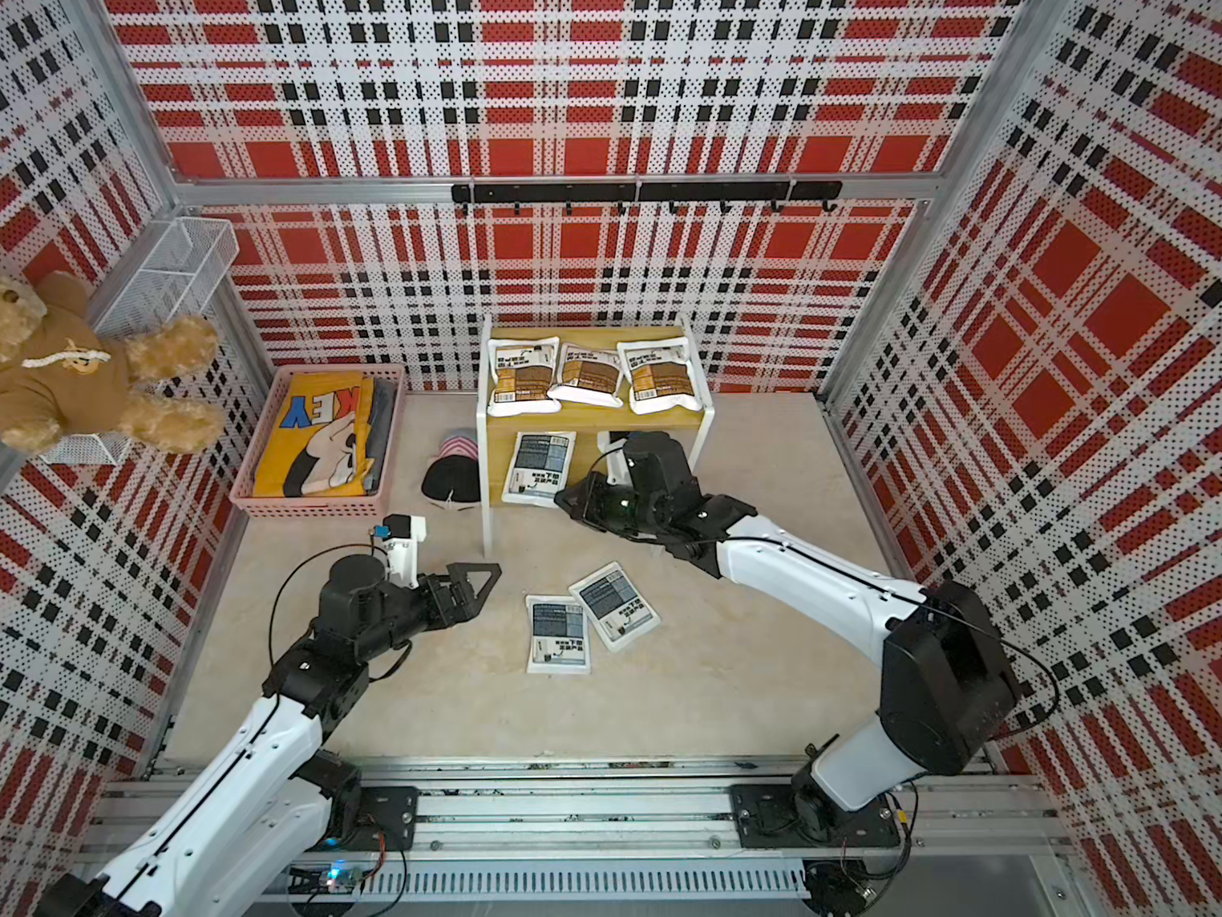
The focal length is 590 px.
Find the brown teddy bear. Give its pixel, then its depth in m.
(34, 346), 0.547 m
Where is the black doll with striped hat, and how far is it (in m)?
(452, 480), 0.989 m
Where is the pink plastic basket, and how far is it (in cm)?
(241, 493), 101.5 cm
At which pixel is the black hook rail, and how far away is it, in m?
(518, 196), 0.905 m
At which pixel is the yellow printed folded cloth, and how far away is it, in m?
(320, 441), 1.061 m
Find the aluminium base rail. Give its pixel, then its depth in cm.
(712, 841), 73.8 cm
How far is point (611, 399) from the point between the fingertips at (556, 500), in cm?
17.8
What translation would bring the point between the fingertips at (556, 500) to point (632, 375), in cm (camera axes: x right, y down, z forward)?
9.6, -16.9, -6.9
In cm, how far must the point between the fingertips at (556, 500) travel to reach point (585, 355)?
20.9
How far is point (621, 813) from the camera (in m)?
0.761
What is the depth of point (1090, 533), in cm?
70.4
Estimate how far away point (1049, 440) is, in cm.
75.7
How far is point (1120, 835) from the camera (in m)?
0.674
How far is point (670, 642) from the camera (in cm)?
90.6
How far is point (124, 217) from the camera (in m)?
0.827
